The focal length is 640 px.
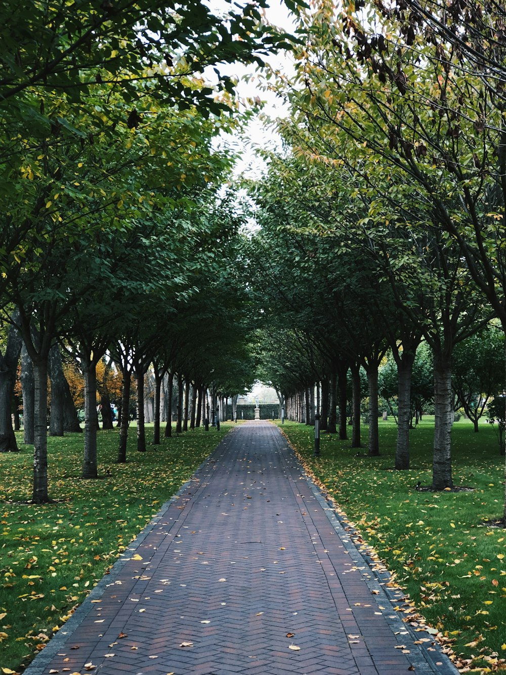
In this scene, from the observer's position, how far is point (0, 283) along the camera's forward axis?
9453mm

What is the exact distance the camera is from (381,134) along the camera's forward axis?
859 centimetres

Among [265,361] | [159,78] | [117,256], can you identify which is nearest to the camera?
[159,78]

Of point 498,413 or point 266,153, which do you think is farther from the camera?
point 498,413

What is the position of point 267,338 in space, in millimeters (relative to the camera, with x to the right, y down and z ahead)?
(1033, 35, 44375)

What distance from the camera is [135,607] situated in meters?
6.38

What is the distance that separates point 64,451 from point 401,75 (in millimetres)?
21687

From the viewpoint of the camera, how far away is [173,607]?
642 cm

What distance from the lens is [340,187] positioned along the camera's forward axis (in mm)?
11594

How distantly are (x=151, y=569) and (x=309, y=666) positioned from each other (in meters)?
3.34

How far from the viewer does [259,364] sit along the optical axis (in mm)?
65625

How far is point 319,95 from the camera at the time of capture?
7988mm

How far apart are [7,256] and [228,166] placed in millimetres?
3768

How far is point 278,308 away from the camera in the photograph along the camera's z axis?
73.8 ft

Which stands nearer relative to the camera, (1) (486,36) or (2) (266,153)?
(1) (486,36)

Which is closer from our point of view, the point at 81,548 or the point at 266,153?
the point at 81,548

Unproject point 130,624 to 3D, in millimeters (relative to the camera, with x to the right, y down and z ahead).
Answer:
(-1131, 2645, 5914)

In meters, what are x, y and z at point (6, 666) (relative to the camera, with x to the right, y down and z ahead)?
(-1.91, 2.55, 4.96)

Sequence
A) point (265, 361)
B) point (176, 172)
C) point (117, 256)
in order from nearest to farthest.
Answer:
1. point (176, 172)
2. point (117, 256)
3. point (265, 361)

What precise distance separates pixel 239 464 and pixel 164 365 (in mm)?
9579

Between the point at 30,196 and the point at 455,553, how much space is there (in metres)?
7.30

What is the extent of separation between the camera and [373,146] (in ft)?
27.2

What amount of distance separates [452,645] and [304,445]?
2331cm
